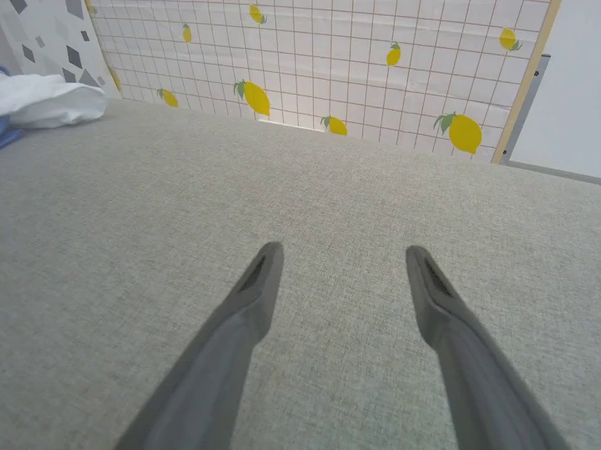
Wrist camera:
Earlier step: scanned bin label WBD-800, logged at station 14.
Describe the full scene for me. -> A grey, finely speckled surface fills most of the view, with two dark gripper fingers reaching in from the bottom. Behind it is a white backing with a grid of lines and yellow lemons, with a plain pale area to its right. A bunched white and blue item that looks like fabric sits at the left edge.
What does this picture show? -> A gripper's two fingers over a mostly bare grey surface, with a lemon-print tiled backing behind it and some white and blue material at the left.
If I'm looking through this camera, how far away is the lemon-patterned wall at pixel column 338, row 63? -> About 29.3 inches
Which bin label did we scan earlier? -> WBD-800
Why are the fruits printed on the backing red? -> They're not red, they're yellow.
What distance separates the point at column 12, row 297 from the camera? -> About 6.6 inches
